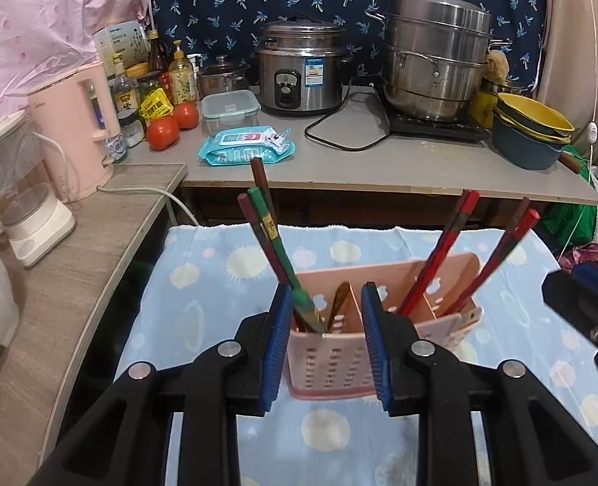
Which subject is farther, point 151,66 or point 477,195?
point 151,66

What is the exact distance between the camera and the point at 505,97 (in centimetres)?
62.1

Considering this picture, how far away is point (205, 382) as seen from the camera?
0.070 metres

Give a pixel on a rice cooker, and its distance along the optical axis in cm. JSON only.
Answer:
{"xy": [301, 70], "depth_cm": 68.6}

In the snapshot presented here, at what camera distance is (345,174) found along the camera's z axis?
579 mm

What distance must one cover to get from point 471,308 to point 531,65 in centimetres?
100.5

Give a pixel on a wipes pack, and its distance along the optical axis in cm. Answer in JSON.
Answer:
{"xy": [246, 145], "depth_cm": 59.6}

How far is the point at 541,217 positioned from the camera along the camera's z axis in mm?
736

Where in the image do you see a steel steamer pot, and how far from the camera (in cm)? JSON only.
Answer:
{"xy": [437, 58], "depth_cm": 55.2}

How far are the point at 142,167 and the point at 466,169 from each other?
0.716 meters

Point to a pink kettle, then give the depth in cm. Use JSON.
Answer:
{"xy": [77, 132], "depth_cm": 43.7}

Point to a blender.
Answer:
[18,197]

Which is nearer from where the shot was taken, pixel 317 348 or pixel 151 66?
pixel 317 348

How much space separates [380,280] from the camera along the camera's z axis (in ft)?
0.874

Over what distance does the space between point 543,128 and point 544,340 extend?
0.500m

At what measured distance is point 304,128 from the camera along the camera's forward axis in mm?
737

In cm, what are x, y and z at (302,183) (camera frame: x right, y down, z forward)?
(0.6, -11.1, 56.9)

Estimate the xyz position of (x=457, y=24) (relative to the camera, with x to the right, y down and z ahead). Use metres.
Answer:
(0.353, -0.491, 0.489)

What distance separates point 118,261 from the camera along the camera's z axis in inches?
15.30

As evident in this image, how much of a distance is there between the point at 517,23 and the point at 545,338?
1.006 metres

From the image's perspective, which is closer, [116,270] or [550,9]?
[116,270]

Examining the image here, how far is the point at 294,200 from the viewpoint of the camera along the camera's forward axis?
2.270 ft

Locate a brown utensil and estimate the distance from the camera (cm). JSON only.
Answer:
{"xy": [339, 304], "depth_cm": 27.3}
